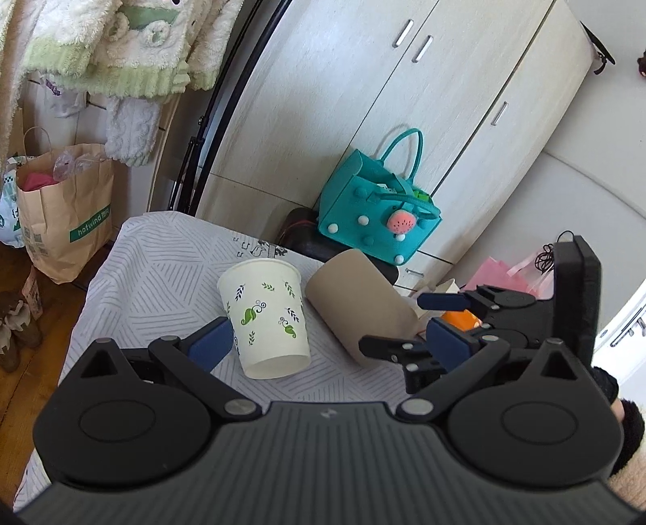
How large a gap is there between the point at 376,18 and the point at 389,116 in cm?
28.4

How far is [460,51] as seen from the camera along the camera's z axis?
66.1cm

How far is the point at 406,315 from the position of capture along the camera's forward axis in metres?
0.267

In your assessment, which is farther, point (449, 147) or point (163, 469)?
point (449, 147)

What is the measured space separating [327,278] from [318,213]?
0.531 meters

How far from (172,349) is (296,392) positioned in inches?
6.56

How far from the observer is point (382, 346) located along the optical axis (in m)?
0.208

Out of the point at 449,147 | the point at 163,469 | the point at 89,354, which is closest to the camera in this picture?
the point at 163,469

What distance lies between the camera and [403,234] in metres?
0.772

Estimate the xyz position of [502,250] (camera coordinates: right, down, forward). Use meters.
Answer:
(0.677, 0.005, 1.017)

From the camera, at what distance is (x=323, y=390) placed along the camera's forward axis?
23.8 cm

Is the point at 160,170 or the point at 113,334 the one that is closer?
the point at 113,334

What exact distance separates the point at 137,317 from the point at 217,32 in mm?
628

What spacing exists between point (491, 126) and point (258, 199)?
0.788 metres

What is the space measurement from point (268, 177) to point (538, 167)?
3.338ft

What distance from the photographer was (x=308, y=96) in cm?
70.5

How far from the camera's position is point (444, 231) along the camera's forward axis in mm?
1071

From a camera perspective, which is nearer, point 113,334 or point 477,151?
point 113,334

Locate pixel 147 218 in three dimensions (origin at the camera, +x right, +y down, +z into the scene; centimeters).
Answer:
(-18.5, -3.1, 27.1)

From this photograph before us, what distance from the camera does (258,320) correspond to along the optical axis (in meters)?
0.202

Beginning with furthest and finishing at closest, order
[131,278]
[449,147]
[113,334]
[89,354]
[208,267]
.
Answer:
[449,147] > [208,267] > [131,278] > [113,334] > [89,354]

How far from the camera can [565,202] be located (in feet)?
2.631

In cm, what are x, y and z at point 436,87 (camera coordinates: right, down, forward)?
(31.4, -46.1, 72.6)
